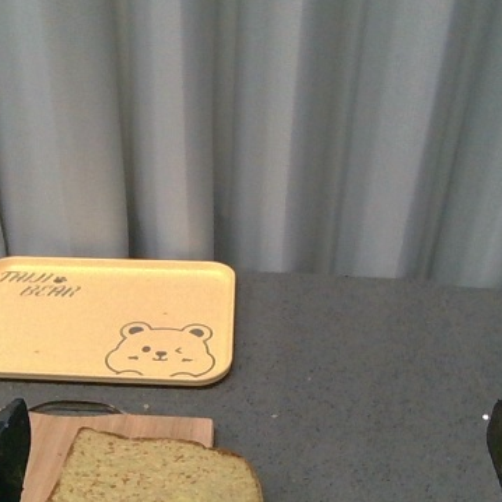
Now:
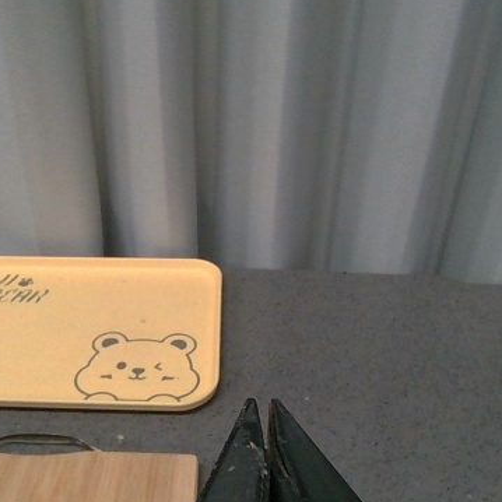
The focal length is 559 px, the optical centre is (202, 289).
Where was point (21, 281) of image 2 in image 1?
[56, 279]
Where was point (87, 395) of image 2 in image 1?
[116, 372]
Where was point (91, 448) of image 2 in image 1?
[121, 412]
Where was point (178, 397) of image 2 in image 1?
[196, 375]
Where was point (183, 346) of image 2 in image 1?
[201, 334]
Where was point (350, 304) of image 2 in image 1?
[350, 302]
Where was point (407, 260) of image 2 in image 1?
[402, 265]
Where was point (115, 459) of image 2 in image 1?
[142, 420]
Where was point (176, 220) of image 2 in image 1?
[195, 226]
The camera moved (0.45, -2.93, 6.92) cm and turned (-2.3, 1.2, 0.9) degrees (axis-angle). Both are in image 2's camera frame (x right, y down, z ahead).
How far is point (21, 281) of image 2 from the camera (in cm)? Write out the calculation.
Match in image 1: (56, 279)
Lens distortion: small
Without the rotation = (56, 279) rotated by (2.3, -1.2, -0.9) degrees = (43, 259)
Shift in x = 43 - 21 = 22 px
Pixels from centre = 43 - 202 = -159 px
Depth = (focal length * move right - pixels from centre * move ahead) / shift = (559 * 0.45 - (-159) * 6.92) / 22 = (251.55 - (-1100.28)) / 22 = 1351.83 / 22 = 61.4 cm
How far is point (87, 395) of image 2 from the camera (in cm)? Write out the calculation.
Match in image 1: (116, 372)
Lens distortion: small
Without the rotation = (116, 372) rotated by (2.3, -1.2, -0.9) degrees = (106, 351)
Shift in y = 351 - 395 = -44 px
Pixels from centre = 351 - 289 = 62 px
Depth = (focal length * move down - pixels from centre * move ahead) / shift = (559 * (-2.93) - 62 * 6.92) / (-44) = (-1637.87 - 429.04) / (-44) = -2066.91 / (-44) = 47.0 cm
